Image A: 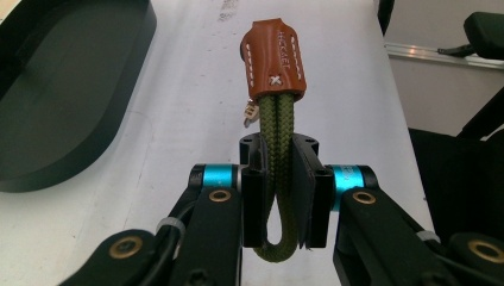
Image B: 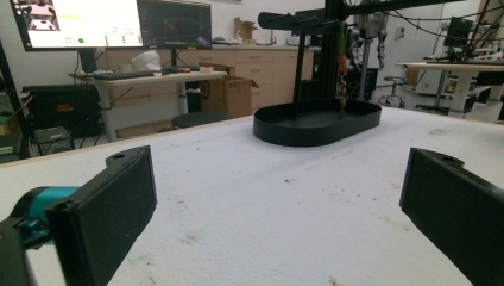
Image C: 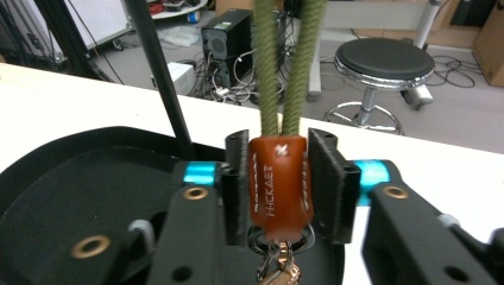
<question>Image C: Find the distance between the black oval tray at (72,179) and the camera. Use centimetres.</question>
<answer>Approximately 26 centimetres</answer>
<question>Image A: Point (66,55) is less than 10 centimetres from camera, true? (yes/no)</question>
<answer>No</answer>
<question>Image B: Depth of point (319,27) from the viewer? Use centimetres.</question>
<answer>Approximately 50 centimetres</answer>
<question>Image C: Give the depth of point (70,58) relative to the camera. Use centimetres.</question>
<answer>Approximately 117 centimetres</answer>
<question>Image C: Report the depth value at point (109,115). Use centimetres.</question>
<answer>Approximately 34 centimetres</answer>
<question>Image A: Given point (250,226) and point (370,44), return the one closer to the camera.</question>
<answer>Point (250,226)</answer>
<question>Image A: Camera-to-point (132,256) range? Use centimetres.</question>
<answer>Approximately 5 centimetres</answer>
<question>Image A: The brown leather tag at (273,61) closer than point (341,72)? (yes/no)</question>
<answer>Yes</answer>
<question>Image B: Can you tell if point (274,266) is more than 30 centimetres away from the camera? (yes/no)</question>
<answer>No</answer>
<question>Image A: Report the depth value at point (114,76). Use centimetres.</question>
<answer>Approximately 29 centimetres</answer>
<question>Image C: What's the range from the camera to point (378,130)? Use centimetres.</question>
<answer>Approximately 121 centimetres</answer>
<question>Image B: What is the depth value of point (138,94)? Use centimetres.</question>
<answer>Approximately 205 centimetres</answer>
